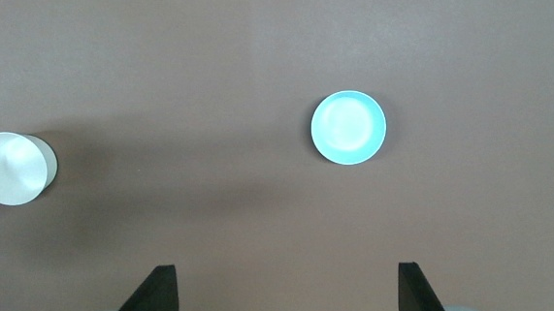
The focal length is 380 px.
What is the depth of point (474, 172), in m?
0.658
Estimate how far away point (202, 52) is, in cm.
62.2
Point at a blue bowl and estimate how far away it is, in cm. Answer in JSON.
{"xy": [347, 124], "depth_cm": 63.8}
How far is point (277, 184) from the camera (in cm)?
65.8
